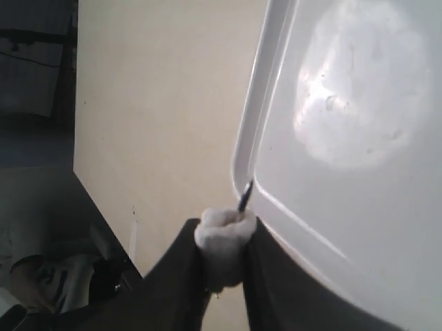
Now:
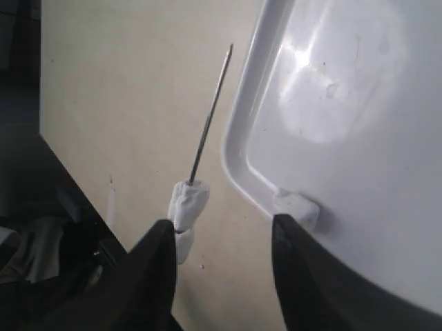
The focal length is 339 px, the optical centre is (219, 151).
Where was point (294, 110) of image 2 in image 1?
[297, 125]
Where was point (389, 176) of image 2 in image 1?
[394, 185]
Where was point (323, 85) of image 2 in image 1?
[322, 97]
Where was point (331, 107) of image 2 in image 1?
[332, 119]
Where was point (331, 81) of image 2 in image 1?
[329, 93]
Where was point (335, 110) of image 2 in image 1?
[335, 121]
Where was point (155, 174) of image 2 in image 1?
[172, 202]
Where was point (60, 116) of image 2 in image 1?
[91, 153]
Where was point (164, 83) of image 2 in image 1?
[179, 112]
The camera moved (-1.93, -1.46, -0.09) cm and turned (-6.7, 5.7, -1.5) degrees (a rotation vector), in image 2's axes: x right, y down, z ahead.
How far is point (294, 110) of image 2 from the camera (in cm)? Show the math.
Same point in image 1: (297, 125)
Lens distortion: small
Corrected for the turn = (297, 125) rotated by (6.7, -5.7, 1.5) degrees = (264, 87)
Shift in x = 264 − 294 = -30 px
Pixels from centre = 264 − 219 = 45 px
Depth = (focal length × move right − pixels from centre × move ahead) / shift = (339 × (-1.93) − 45 × (-0.09)) / (-30) = (-654.27 − (-4.05)) / (-30) = -650.22 / (-30) = 21.7 cm
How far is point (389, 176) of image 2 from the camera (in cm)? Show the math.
Same point in image 1: (394, 185)
Lens distortion: small
Corrected for the turn = (394, 185) rotated by (6.7, -5.7, 1.5) degrees = (352, 149)
Shift in x = 352 − 389 = -37 px
Pixels from centre = 352 − 219 = 133 px
Depth = (focal length × move right − pixels from centre × move ahead) / shift = (339 × (-1.93) − 133 × (-0.09)) / (-37) = (-654.27 − (-11.97)) / (-37) = -642.3 / (-37) = 17.4 cm
